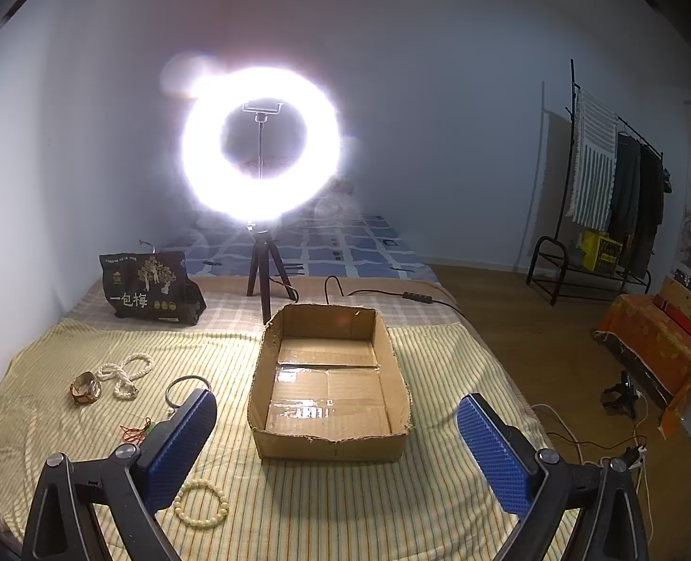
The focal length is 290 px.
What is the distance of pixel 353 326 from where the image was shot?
49.4 cm

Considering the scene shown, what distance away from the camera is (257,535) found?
187mm

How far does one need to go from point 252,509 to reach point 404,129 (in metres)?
1.896

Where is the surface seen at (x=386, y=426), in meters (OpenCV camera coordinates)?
(0.053, 0.179, 0.326)

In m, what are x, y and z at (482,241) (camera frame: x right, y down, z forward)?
(0.995, -0.298, 1.939)

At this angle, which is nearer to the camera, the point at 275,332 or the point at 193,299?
the point at 275,332

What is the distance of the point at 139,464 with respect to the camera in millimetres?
52

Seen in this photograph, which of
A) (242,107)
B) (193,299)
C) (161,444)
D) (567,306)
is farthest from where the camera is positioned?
(567,306)

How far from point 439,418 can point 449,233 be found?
1751 mm

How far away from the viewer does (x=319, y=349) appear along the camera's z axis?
18.28 inches

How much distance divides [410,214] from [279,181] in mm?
1476

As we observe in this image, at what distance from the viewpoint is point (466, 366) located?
44.9 cm

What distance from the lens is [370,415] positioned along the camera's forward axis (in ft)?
1.124

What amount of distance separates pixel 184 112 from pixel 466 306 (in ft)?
5.568

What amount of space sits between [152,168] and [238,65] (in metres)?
1.014

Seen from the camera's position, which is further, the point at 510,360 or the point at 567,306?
the point at 567,306

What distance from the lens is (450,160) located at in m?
1.710

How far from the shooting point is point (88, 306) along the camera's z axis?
520mm

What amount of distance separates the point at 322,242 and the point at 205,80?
112.3 cm

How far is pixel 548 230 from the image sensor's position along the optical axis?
6.223ft

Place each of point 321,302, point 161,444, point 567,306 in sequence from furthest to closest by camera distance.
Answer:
point 567,306 > point 321,302 > point 161,444

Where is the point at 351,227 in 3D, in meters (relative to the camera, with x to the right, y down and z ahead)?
(0.032, -0.258, 1.400)

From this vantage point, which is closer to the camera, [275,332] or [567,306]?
[275,332]
